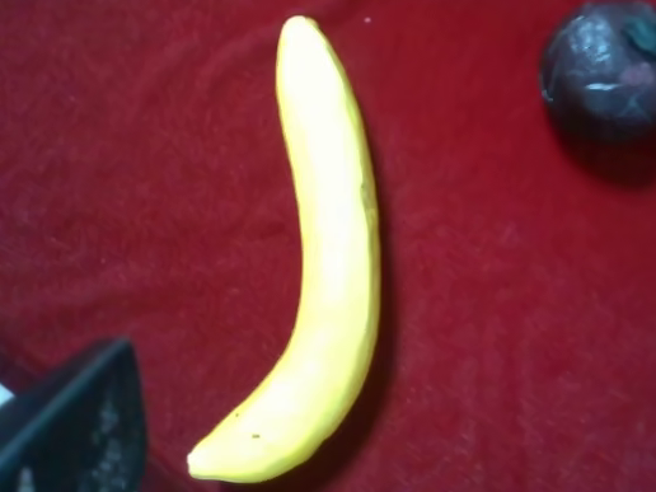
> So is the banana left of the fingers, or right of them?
left
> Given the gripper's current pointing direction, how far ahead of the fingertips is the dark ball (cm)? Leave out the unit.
19.3
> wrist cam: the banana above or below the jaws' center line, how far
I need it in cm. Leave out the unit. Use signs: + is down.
11.0
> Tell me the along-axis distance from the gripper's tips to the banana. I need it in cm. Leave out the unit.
13.8
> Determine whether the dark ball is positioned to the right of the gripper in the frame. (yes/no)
Yes
